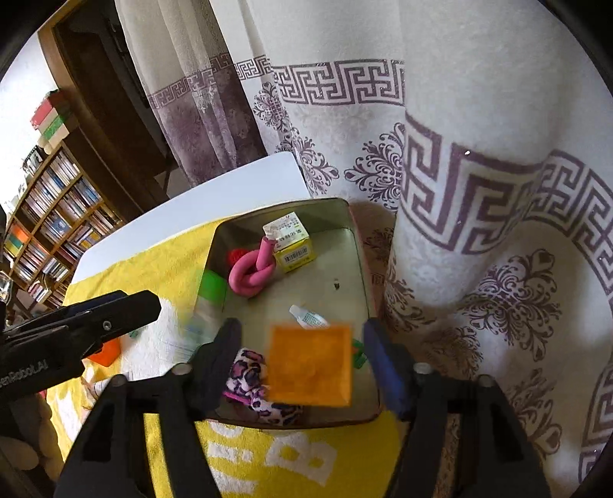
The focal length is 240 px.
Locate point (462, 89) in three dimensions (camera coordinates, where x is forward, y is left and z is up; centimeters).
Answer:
(3.9, -4.3, 4.7)

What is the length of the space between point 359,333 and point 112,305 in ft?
0.711

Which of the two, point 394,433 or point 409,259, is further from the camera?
point 394,433

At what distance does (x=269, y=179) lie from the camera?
1.464ft

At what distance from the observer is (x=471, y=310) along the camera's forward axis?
193 mm

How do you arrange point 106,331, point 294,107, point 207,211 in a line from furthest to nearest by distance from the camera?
point 207,211
point 294,107
point 106,331

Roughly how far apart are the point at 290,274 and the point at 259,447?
0.679ft

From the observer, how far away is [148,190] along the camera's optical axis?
1400 millimetres

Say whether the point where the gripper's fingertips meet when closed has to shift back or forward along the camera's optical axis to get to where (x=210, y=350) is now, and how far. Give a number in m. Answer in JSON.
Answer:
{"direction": "back", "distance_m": 0.043}

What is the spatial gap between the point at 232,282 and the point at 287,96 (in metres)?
0.225

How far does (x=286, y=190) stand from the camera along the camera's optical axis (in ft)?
1.341

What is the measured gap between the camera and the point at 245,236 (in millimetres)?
319

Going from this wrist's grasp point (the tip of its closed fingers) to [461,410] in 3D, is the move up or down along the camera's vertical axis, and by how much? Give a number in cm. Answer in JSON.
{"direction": "down", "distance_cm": 1.7}

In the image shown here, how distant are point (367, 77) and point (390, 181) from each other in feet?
0.436

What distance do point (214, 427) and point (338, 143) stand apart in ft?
1.134

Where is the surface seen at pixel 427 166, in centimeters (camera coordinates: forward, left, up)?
(7.0, -4.4, 3.4)

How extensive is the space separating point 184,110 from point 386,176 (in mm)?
541

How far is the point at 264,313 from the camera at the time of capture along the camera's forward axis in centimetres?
27.1

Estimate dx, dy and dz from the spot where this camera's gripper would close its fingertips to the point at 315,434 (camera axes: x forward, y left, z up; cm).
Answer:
(5.0, -1.1, -12.6)

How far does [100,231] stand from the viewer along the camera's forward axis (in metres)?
1.219

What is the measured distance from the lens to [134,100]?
162.2 centimetres

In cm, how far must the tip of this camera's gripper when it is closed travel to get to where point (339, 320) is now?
12.4

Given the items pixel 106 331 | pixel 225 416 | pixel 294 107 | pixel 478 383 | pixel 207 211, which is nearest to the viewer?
pixel 478 383

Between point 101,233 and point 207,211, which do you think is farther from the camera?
point 101,233

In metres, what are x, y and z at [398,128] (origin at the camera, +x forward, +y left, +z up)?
(0.197, -0.098, 0.136)

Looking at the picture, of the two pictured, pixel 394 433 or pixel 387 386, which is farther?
pixel 394 433

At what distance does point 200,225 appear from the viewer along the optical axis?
1.331ft
